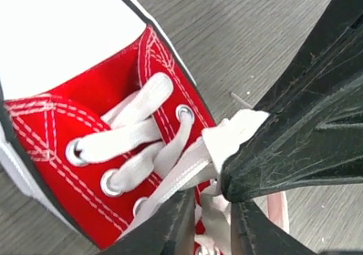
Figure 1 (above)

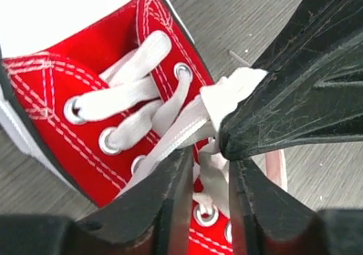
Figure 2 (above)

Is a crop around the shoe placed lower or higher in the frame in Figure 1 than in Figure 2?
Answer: Lower
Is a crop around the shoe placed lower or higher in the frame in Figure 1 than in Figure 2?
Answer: Lower
